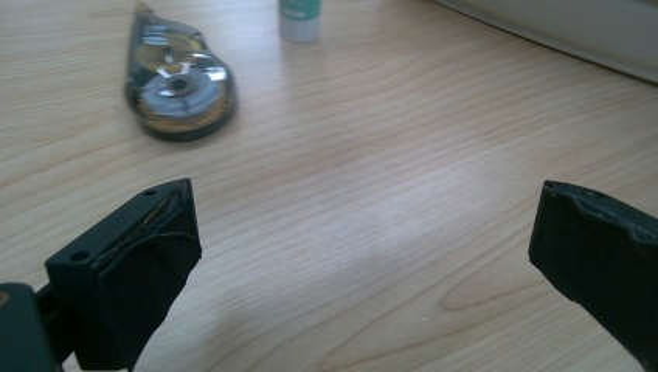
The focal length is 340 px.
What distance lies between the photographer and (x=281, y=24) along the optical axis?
0.196 meters

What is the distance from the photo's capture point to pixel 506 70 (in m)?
0.204

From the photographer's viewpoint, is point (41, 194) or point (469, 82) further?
point (469, 82)

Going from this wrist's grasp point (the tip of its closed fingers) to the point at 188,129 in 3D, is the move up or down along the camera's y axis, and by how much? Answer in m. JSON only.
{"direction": "up", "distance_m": 0.027}

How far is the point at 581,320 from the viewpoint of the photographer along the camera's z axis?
128mm

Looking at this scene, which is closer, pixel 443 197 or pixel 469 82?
pixel 443 197

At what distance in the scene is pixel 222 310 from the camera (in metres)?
0.119

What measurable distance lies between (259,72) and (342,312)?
0.133m

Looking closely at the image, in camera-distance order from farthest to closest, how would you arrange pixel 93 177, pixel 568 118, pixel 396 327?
pixel 568 118 > pixel 93 177 > pixel 396 327

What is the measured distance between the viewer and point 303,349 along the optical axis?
0.115m

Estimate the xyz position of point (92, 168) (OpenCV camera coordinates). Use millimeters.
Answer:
(-102, -8, 145)

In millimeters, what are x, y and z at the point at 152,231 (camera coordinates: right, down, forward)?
(-36, 9, 68)

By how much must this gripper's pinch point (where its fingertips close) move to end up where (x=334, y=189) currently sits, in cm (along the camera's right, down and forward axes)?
(-0.8, 0.0, 3.8)

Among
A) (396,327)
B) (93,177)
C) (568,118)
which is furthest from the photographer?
(568,118)

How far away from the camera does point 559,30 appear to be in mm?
209

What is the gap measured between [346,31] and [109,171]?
0.506 ft

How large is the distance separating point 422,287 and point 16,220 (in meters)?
0.160

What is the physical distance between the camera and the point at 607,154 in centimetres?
17.5

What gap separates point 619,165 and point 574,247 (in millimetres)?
143

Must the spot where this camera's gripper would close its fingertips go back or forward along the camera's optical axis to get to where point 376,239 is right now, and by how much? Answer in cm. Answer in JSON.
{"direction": "forward", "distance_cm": 2.7}

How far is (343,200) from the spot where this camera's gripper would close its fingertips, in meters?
0.036

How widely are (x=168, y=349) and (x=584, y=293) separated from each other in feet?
0.391

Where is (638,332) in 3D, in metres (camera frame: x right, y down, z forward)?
(0.056, 0.026, 0.060)

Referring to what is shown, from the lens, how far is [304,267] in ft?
0.427

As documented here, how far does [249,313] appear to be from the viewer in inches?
4.70

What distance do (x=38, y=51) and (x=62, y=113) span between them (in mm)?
51
